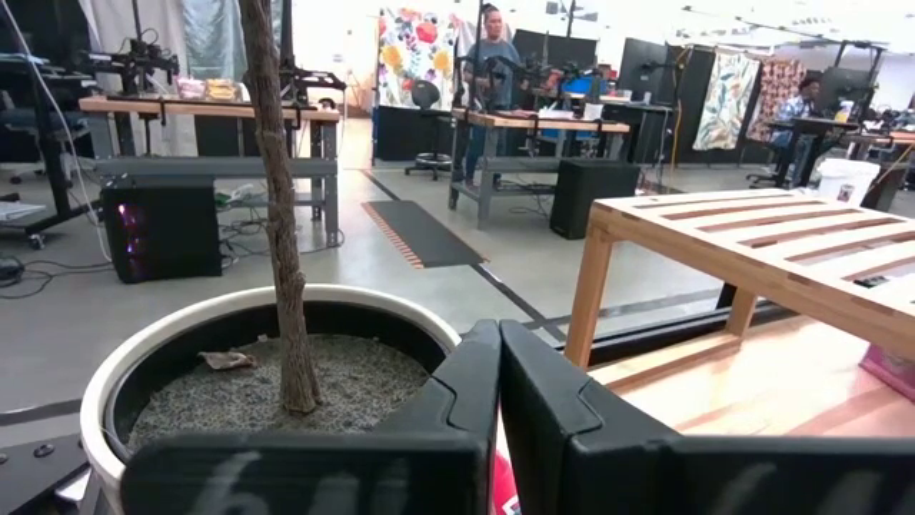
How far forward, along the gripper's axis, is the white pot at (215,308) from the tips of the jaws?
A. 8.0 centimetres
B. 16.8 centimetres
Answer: B. 16.8 centimetres
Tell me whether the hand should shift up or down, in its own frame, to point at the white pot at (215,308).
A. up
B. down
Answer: B. down
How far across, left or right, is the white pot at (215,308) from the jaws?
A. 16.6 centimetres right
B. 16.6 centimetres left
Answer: B. 16.6 centimetres left
